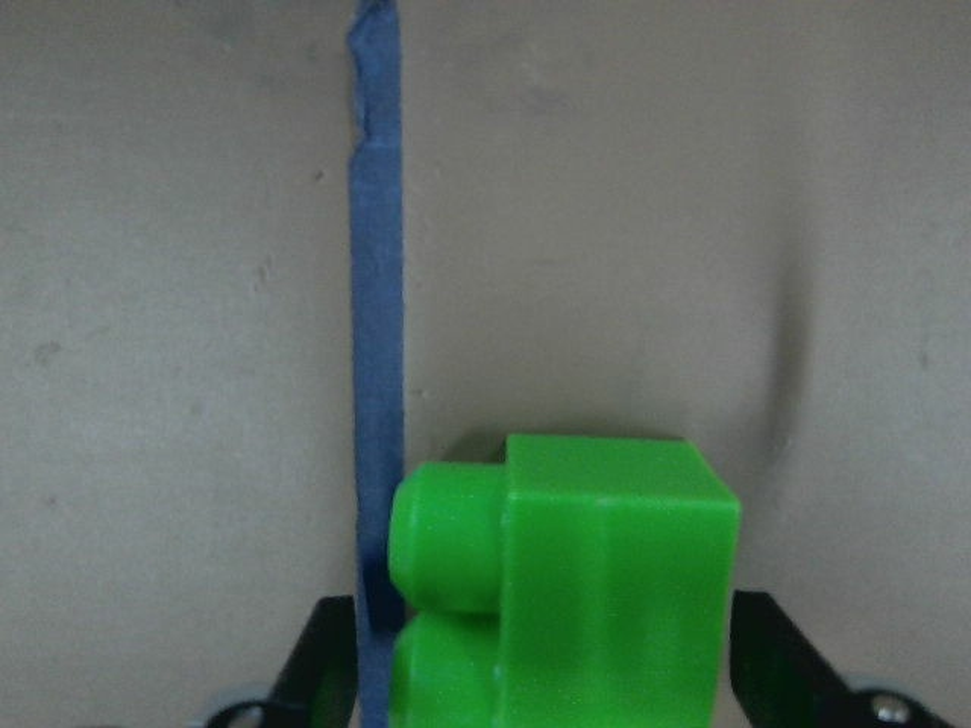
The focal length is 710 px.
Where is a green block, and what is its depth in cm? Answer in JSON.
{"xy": [565, 572], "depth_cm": 11.5}
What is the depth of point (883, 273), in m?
0.137
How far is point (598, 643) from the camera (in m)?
0.118
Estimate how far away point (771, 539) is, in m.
0.150
